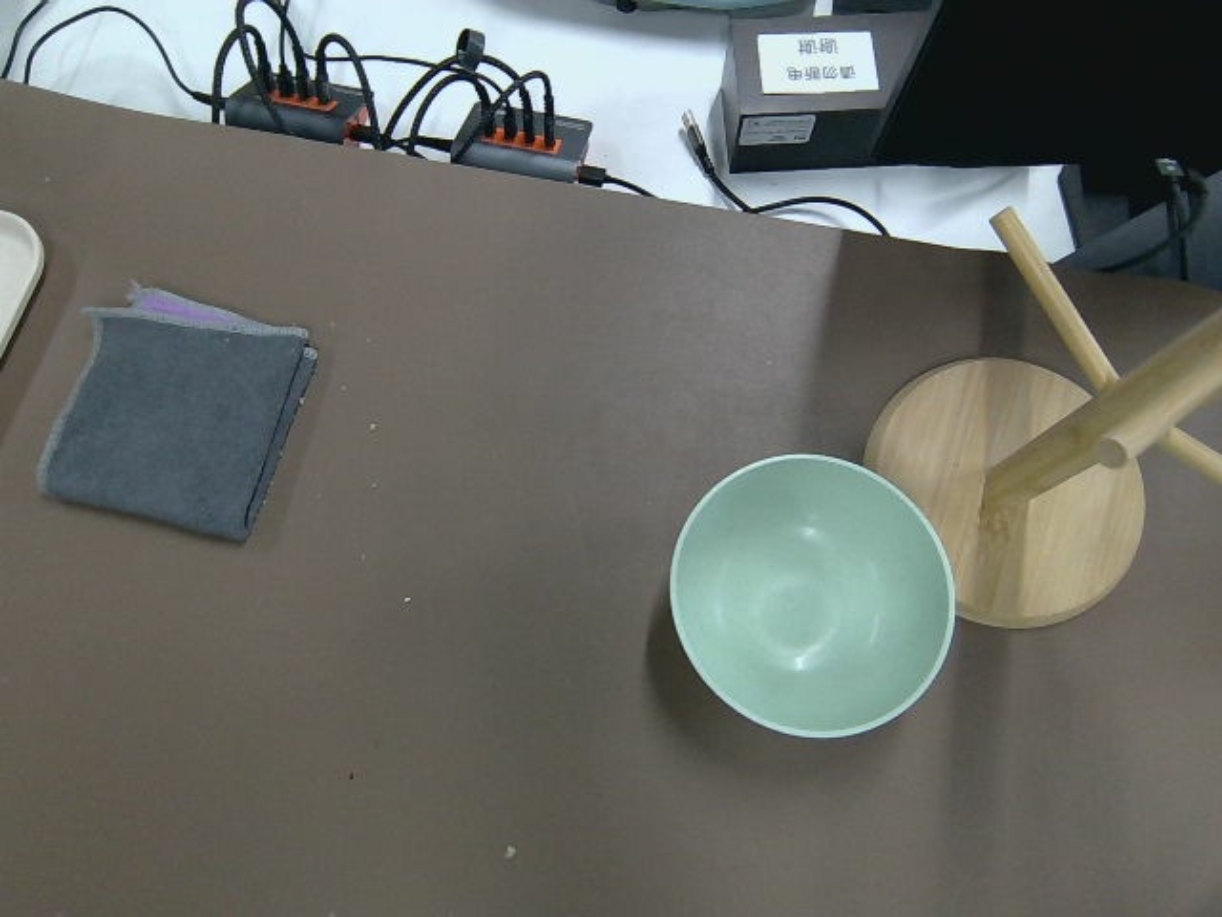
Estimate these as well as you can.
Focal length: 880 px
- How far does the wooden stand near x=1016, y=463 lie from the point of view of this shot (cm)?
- 43.8 cm
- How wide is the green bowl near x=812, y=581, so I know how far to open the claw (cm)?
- 13.4 cm
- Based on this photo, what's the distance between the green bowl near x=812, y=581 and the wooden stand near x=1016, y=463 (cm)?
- 11.7 cm
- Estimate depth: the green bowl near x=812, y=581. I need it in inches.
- 18.3 in
